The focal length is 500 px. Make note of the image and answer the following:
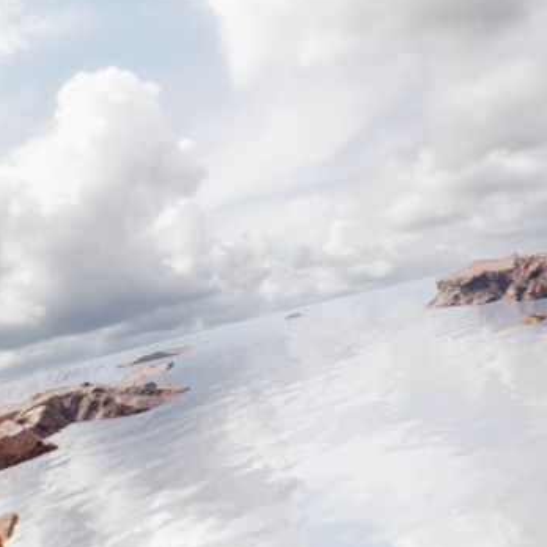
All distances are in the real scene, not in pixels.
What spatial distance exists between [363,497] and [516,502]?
1569cm

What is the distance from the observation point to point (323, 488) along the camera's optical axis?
6079 cm

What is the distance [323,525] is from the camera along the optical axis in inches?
2017

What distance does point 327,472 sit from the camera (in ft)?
215

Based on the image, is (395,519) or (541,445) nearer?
(395,519)

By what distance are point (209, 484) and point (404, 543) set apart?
34.2m

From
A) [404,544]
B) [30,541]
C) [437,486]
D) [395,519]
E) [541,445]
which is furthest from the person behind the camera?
[30,541]

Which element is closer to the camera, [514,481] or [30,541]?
[514,481]

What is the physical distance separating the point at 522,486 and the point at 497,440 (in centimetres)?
1332

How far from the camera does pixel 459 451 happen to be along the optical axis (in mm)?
62735

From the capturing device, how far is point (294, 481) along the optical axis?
6473 centimetres

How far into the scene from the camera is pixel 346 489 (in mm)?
58904

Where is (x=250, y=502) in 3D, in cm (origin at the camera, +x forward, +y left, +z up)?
(6120, 300, -2944)

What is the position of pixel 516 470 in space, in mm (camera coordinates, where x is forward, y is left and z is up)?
(54389, -26257, -21906)

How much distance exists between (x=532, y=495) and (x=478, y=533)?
8322 millimetres

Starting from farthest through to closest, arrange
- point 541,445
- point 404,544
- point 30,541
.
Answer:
point 30,541
point 541,445
point 404,544

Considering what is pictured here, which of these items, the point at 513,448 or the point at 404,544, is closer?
the point at 404,544

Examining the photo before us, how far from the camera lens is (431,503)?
167 feet

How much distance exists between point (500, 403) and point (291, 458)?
33.3 m

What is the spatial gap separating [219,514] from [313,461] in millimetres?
17002

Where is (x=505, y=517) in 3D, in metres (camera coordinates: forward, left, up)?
(45.53, -21.21, -22.84)

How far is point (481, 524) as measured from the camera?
45.3 meters

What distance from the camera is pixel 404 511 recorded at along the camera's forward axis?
5055 cm
